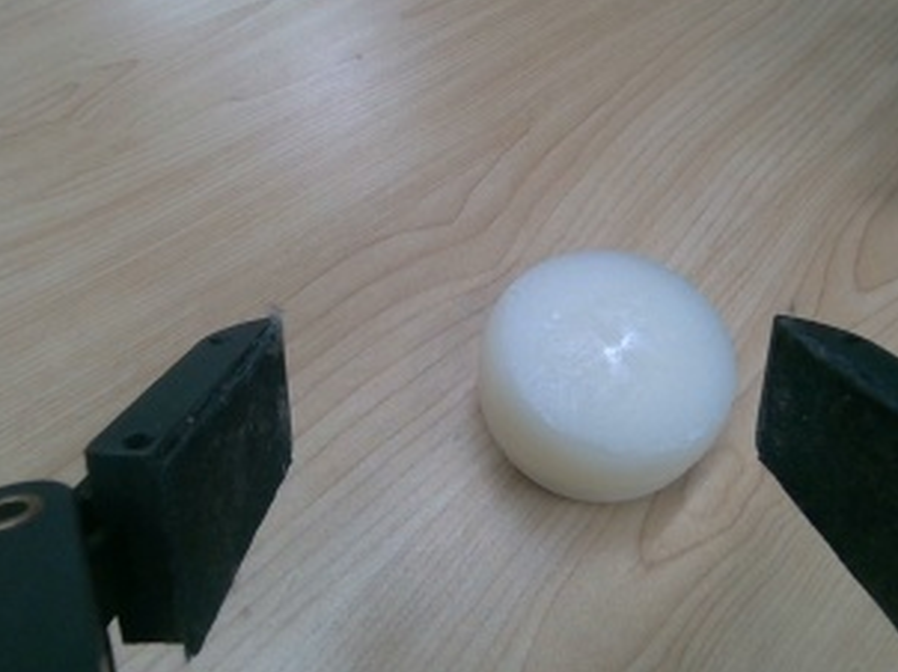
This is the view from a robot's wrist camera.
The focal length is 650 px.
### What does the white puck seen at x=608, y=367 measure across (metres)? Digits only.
0.063

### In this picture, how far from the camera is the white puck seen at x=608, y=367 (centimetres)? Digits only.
15.6

